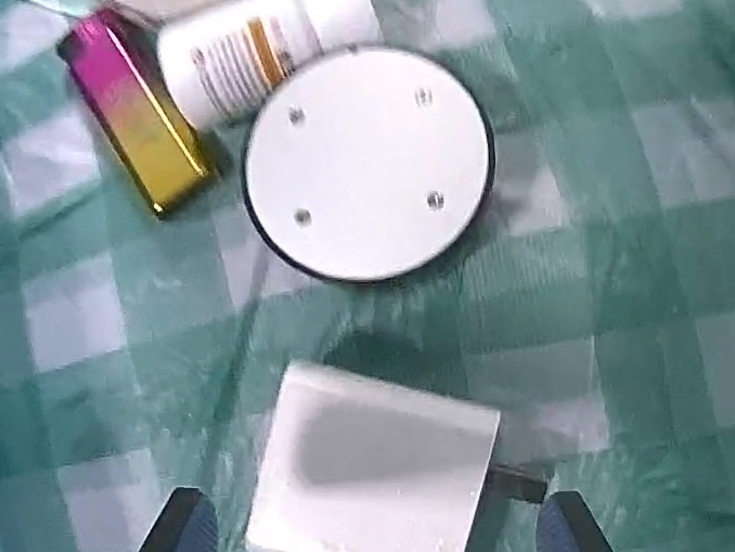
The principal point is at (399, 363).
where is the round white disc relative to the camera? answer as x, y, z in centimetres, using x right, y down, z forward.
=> (-0.1, -4.2, 15.1)
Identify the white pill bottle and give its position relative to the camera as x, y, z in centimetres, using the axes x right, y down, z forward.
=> (-3.8, -7.1, 15.8)
